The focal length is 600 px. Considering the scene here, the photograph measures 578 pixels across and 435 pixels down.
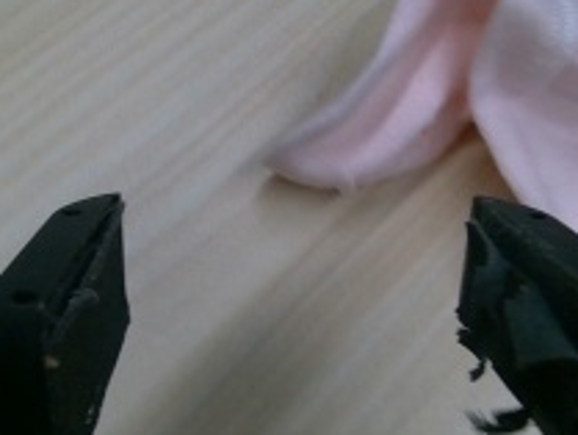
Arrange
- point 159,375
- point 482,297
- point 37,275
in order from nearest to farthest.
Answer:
point 37,275
point 482,297
point 159,375

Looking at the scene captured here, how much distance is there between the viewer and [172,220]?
0.498 feet

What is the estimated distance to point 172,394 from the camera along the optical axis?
137 mm

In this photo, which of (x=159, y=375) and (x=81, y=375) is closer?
(x=81, y=375)

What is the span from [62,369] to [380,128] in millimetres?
102

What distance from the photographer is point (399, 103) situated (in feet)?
0.490

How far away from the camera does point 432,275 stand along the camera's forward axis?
15.5cm

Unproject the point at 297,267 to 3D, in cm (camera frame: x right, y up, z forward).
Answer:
(0.2, -1.2, 15.2)

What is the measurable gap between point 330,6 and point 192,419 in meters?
0.124

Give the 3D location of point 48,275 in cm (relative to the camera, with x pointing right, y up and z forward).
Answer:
(-3.1, -0.7, 7.4)

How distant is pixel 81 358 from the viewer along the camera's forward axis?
0.077 m

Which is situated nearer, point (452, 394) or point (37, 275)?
point (37, 275)

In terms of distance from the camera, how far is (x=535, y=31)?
0.424ft

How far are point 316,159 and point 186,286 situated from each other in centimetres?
4.5

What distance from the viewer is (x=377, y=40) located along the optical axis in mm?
179

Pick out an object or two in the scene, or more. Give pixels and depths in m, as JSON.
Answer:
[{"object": "sock", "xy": [554, 84], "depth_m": 0.144}]

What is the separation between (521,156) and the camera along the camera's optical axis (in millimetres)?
146

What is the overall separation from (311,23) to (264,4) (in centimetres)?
1.5
